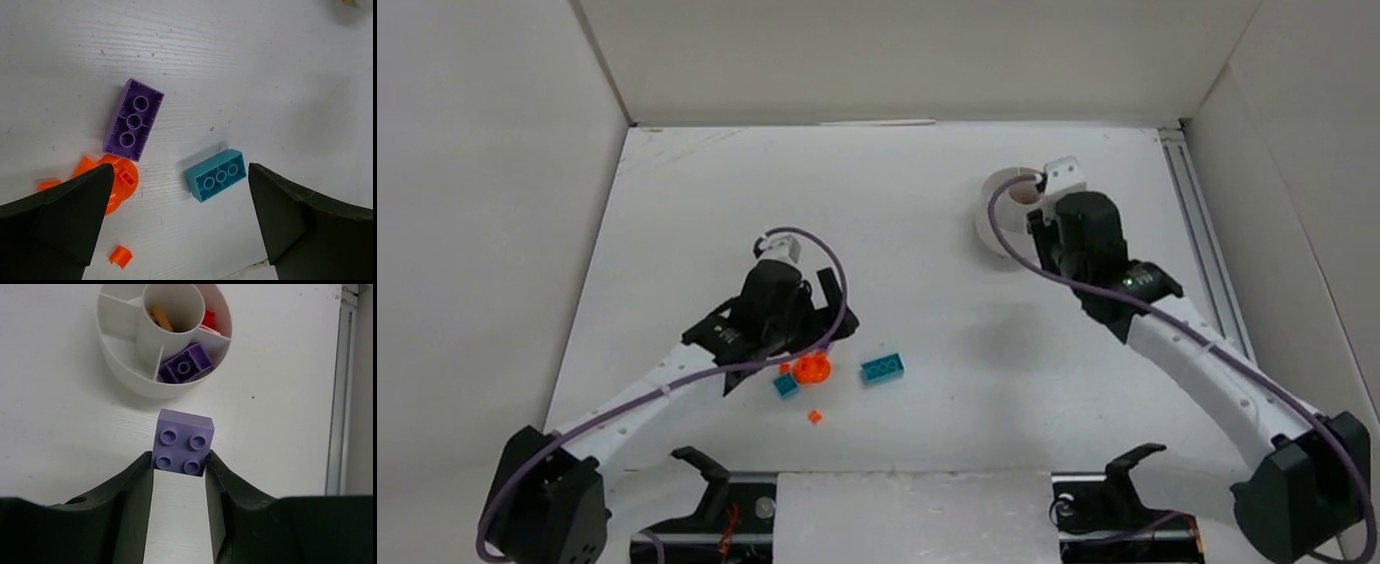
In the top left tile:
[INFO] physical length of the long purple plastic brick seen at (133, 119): 6.3 cm.
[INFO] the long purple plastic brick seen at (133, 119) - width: 3.4 cm.
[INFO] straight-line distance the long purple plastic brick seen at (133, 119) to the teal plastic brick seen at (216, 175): 10.5 cm.
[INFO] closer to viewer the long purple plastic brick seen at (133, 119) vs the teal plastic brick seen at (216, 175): The long purple plastic brick.
